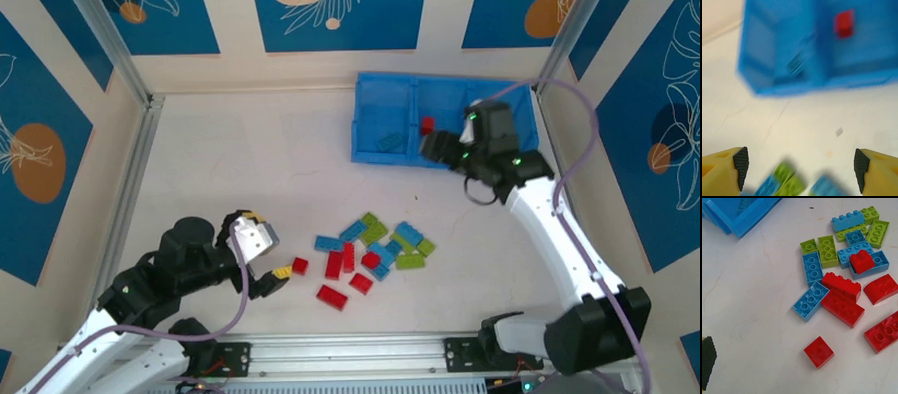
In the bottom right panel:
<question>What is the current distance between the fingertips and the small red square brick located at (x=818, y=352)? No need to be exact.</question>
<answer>20 cm.</answer>
